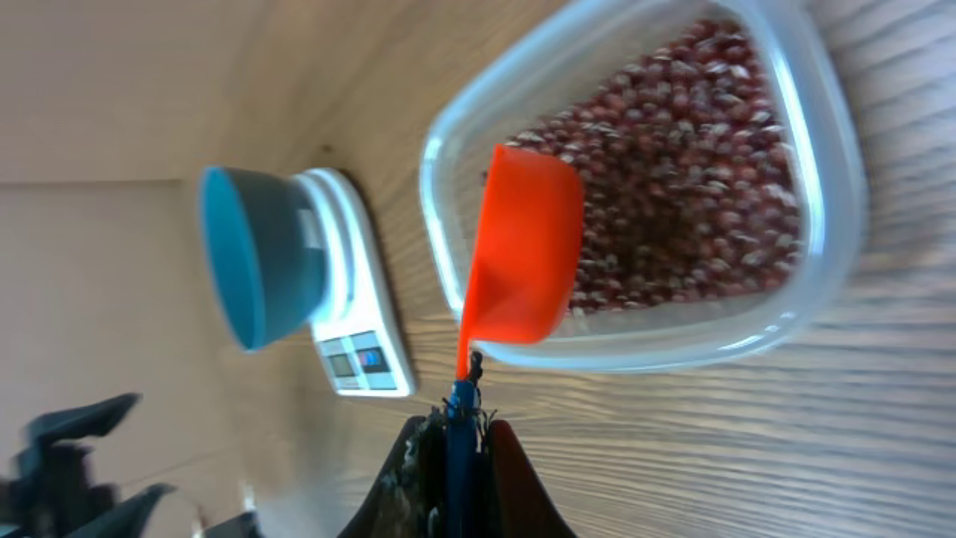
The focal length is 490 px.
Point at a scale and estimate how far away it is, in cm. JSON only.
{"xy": [356, 336], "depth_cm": 44.3}
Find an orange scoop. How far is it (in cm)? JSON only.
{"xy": [532, 208], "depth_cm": 13.9}
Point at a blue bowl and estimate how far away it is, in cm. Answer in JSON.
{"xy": [266, 268], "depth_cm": 36.9}
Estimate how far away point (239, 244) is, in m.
0.498
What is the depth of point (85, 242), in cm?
96.6
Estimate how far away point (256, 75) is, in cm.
59.4
